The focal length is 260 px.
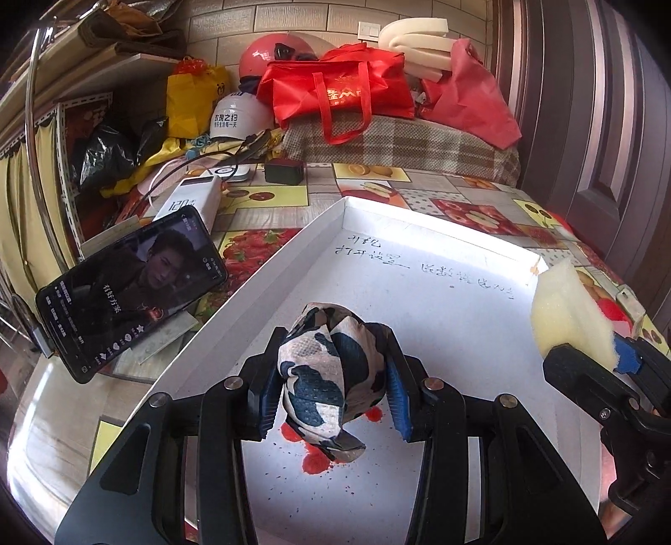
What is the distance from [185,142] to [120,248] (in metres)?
0.720

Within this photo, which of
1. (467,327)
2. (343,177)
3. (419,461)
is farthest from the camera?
(343,177)

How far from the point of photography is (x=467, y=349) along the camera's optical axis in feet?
0.570

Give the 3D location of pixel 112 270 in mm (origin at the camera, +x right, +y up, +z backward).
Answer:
(-157, 3, -135)

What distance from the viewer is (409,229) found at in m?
0.279

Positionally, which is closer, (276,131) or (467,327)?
(467,327)

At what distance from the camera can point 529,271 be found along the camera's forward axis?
0.237 meters

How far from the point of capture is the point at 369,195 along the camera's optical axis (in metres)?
0.417

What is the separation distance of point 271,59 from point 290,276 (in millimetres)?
709

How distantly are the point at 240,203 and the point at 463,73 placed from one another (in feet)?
2.253

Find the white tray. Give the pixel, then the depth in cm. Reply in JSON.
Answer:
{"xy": [319, 235], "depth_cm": 24.5}

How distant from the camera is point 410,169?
55.2cm

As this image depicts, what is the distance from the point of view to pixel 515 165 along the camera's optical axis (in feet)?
2.003

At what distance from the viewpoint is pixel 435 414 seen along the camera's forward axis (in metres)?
0.063

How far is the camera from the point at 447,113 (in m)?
0.590

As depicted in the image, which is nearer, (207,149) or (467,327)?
(467,327)

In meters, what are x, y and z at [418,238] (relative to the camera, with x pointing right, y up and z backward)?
(0.098, 0.040, -0.278)

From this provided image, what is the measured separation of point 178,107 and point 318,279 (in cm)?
74.9
